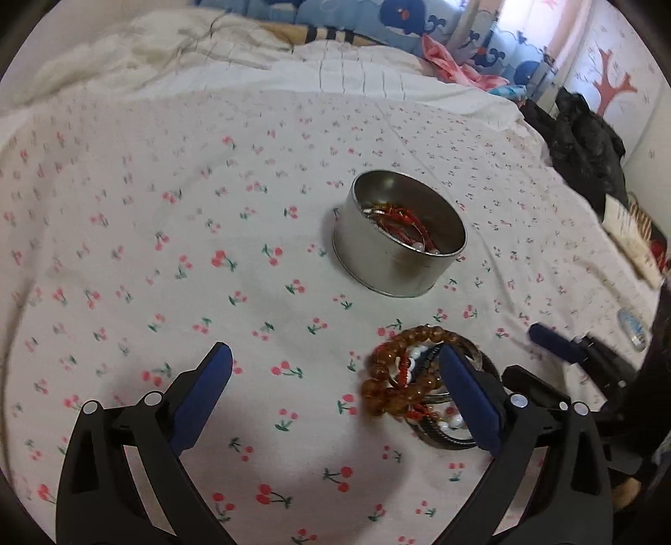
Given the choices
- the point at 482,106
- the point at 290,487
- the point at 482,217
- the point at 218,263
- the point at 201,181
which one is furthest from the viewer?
the point at 482,106

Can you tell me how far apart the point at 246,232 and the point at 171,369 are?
0.113 metres

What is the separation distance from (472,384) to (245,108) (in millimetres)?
414

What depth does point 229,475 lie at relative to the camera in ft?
0.309

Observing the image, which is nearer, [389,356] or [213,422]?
[213,422]

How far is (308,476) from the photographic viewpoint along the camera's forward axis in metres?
0.103

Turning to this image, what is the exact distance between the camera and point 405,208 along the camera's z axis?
0.756 feet

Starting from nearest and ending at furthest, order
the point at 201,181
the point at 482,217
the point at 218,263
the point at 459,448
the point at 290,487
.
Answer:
the point at 290,487, the point at 459,448, the point at 218,263, the point at 201,181, the point at 482,217

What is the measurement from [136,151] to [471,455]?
410 millimetres

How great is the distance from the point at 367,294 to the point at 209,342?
113mm

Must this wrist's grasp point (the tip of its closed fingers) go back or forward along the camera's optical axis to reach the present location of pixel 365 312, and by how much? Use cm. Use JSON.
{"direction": "forward", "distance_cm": 4.7}

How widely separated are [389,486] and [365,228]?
0.157 m

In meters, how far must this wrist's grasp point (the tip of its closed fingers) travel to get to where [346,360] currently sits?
0.031

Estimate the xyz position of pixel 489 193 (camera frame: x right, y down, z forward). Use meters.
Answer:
(0.222, -0.114, 0.309)

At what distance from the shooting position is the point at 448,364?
98 mm

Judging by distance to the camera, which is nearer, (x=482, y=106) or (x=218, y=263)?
(x=218, y=263)

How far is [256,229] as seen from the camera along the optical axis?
0.192 metres

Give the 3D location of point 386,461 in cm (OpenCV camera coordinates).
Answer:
(3.0, 10.5, 11.5)

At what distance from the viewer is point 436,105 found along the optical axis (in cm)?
54.6

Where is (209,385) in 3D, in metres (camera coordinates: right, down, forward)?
(-0.047, 0.042, 0.083)

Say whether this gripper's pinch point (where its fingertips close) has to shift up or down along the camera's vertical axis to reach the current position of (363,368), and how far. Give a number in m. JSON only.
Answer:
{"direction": "down", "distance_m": 0.025}

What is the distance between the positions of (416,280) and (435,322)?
0.131 feet

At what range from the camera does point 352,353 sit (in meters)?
0.158

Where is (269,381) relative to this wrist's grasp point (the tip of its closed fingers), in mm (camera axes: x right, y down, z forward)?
(-36, 27, 5)

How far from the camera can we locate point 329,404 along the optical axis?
132mm

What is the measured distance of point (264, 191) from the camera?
216 millimetres

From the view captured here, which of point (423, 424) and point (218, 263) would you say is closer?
point (423, 424)
